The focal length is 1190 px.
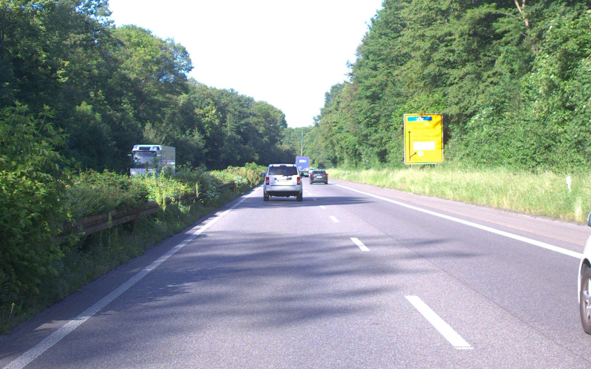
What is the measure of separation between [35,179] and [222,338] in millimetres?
3310

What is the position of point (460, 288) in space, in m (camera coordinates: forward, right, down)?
(15.21, 2.12, 1.32)

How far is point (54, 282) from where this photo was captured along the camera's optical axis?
1300 cm

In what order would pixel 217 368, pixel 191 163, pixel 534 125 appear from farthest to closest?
pixel 534 125 > pixel 191 163 > pixel 217 368

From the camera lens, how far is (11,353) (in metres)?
9.72

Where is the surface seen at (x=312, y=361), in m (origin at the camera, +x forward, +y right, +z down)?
(9.49, 0.13, 1.41)

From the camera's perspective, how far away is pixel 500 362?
9500mm

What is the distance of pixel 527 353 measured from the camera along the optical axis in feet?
32.4

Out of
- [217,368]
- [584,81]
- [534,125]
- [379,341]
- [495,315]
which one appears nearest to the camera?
[217,368]

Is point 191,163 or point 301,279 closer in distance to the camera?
point 301,279

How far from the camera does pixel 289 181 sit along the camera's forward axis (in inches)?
2133

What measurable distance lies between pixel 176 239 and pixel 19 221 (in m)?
12.5

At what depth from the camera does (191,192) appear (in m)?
33.8

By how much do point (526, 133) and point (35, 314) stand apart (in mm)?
49880

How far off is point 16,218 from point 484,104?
221 ft

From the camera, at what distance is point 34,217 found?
1192cm

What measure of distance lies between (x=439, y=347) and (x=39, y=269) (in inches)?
178

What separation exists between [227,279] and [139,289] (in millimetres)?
1674

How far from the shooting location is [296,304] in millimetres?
13311

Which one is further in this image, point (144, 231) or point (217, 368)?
point (144, 231)

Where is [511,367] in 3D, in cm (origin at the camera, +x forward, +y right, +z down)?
(924, 168, 141)

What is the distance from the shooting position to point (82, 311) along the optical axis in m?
12.6

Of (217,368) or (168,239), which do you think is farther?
(168,239)
